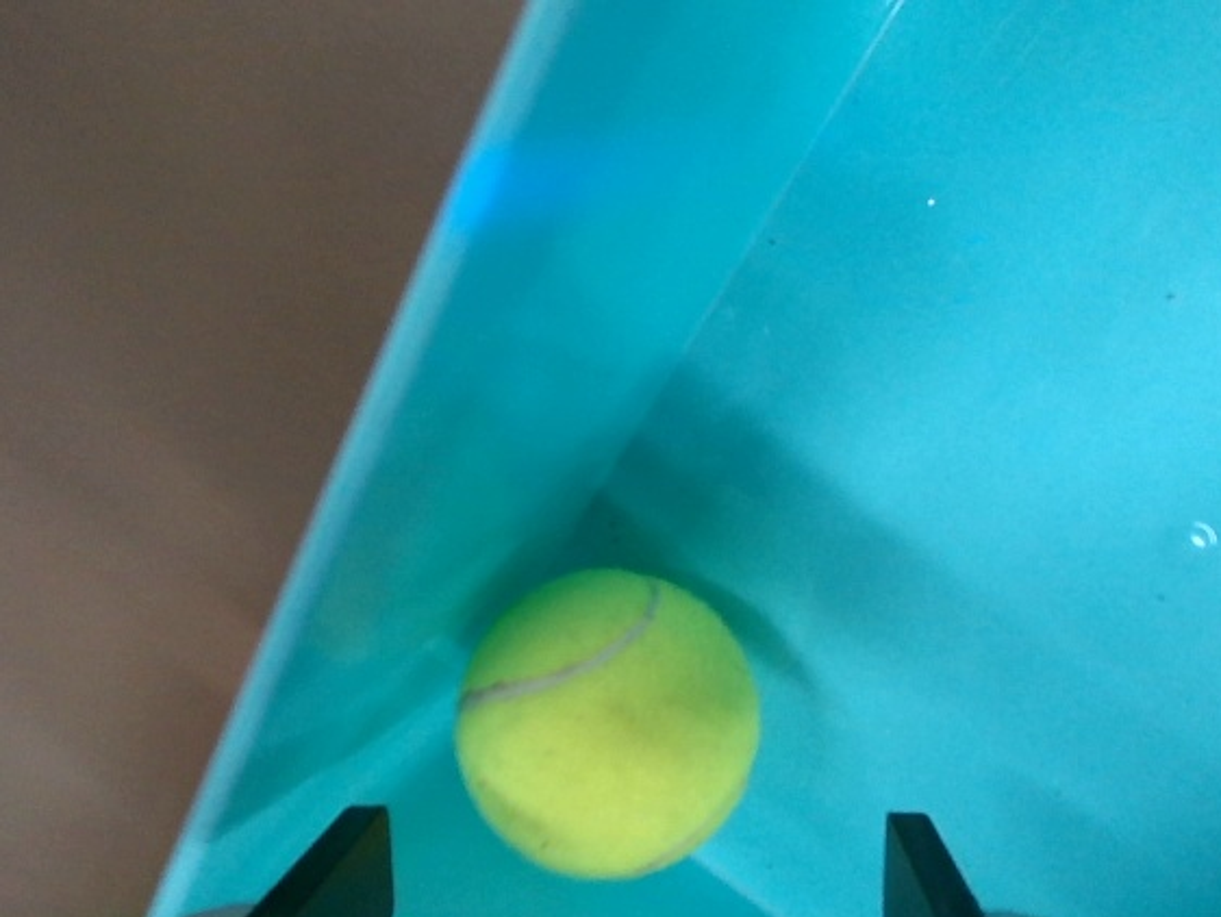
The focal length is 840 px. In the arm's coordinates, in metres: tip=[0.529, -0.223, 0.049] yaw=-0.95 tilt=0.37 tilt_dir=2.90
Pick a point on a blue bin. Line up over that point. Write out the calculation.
Blue bin: pixel (948, 335)
Spot straight below the gripper: (645, 831)
Offset right in the picture ≈ 0.048 m
Offset up in the picture ≈ 0.090 m
Picture right, in the arm's axes = (cos(yaw), sin(yaw)) = (cos(-0.95), sin(-0.95)) = (0.582, -0.813)
Picture up, in the arm's axes = (-sin(yaw), cos(yaw)) = (0.813, 0.582)
Move = offset right × picture right + offset up × picture up = 0.048 × (0.582, -0.813) + 0.090 × (0.813, 0.582) = (0.101, 0.013) m
New position = tip + move = (0.529, -0.223) + (0.101, 0.013) = (0.630, -0.210) m
Length of the move = √(0.101² + 0.013²) = 0.102 m
Lined up to begin with (within 0.02 m)? 0.102 ≥ 0.02, so no
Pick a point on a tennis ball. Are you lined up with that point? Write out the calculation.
Tennis ball: pixel (605, 737)
Spot straight below the gripper: (645, 831)
Offset right in the picture ≈ -0.008 m
Offset up in the picture ≈ 0.019 m
Picture right, in the arm's axes = (cos(yaw), sin(yaw)) = (cos(-0.95), sin(-0.95)) = (0.582, -0.813)
Picture up, in the arm's axes = (-sin(yaw), cos(yaw)) = (0.813, 0.582)
Move = offset right × picture right + offset up × picture up = -0.008 × (0.582, -0.813) + 0.019 × (0.813, 0.582) = (0.011, 0.018) m
New position = tip + move = (0.529, -0.223) + (0.011, 0.018) = (0.540, -0.205) m
Length of the move = √(0.011² + 0.018²) = 0.021 m
Lined up (within 0.02 m)? 0.021 ≥ 0.02, so no
